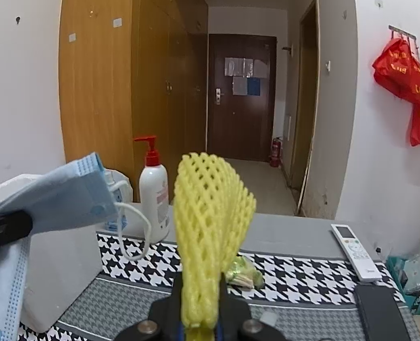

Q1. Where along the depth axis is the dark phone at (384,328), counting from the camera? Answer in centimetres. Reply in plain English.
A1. The scene depth at the dark phone at (384,328) is 23.0 cm.

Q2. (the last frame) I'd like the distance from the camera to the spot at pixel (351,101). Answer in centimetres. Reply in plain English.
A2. The spot at pixel (351,101) lies at roughly 118.2 cm from the camera.

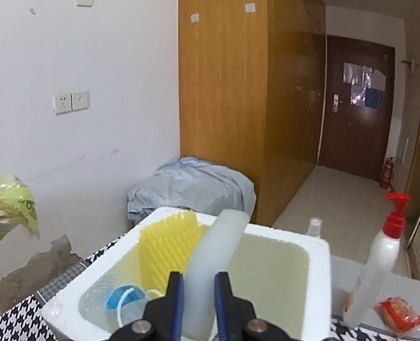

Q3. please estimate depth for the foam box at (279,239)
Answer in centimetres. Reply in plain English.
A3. The foam box at (279,239) appears at a camera distance of 20.8 cm.

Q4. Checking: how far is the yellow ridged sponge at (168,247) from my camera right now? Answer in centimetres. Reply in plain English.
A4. The z-distance from the camera to the yellow ridged sponge at (168,247) is 19.9 cm.

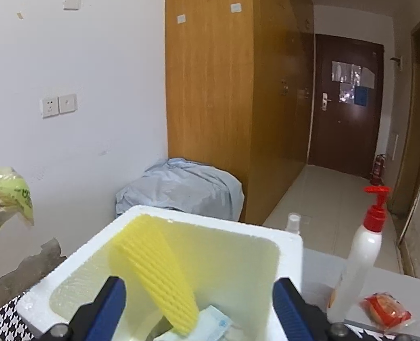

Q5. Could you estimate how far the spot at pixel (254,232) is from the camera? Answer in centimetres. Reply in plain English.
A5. The distance from the camera to the spot at pixel (254,232) is 21.5 cm.

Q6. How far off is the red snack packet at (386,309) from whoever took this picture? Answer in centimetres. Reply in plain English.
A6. The camera sees the red snack packet at (386,309) at a depth of 25.5 cm.

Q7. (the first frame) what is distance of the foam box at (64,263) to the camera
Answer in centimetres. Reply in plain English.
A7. Looking through the camera, the foam box at (64,263) is about 27.5 cm away.

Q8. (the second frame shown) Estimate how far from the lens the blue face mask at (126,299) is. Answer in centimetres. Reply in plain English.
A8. The image puts the blue face mask at (126,299) at a depth of 15.6 cm.

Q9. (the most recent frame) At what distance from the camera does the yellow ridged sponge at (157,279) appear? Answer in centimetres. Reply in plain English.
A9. Looking through the camera, the yellow ridged sponge at (157,279) is about 19.8 cm away.

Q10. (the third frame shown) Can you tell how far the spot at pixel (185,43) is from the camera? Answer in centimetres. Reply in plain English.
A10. The distance between the camera and the spot at pixel (185,43) comes out to 138.8 cm.

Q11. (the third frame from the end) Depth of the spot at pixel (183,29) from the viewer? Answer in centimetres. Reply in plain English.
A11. The distance from the camera to the spot at pixel (183,29) is 232.5 cm.

